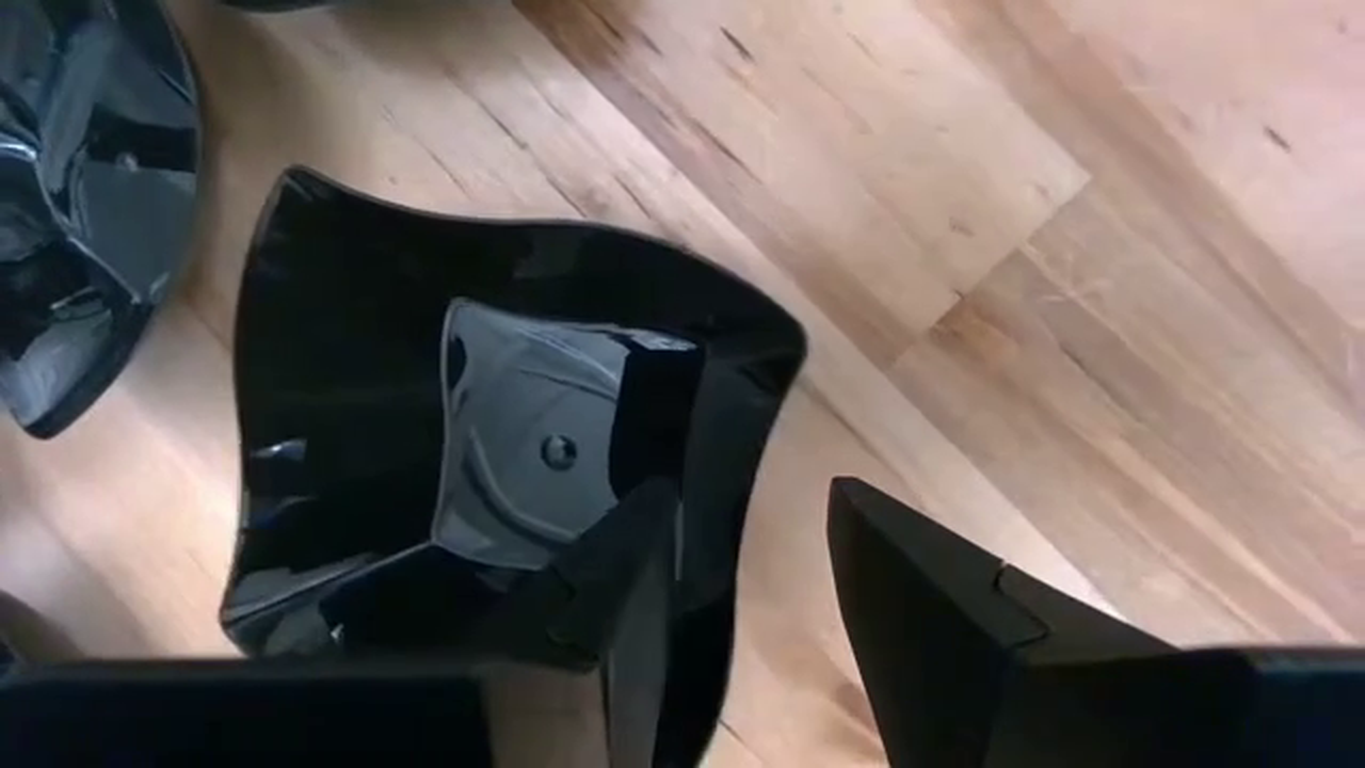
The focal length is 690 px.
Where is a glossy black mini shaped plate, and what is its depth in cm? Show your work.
Location: (515, 376)
Edges: (240, 401), (742, 521)
Size in the image = sqrt((742 - 240)^2 + (521 - 401)^2) = 516 px
True size: about 10.2 cm
Depth = focal length * true size / size in the image = 690 * 10.2 / 516 = 13.6 cm
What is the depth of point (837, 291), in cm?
11.8
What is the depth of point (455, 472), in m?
0.134
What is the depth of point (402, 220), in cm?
13.0
